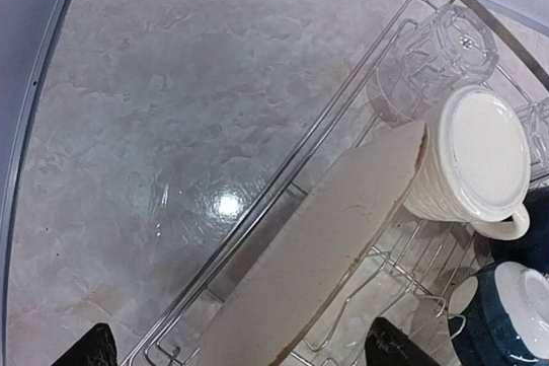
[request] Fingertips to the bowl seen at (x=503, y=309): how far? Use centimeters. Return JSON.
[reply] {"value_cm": 21.9}
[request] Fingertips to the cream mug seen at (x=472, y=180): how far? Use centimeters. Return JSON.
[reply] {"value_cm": 19.4}
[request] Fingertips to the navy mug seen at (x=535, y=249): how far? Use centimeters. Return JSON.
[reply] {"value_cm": 28.5}
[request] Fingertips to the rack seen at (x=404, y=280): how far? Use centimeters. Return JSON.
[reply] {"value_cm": 26.3}
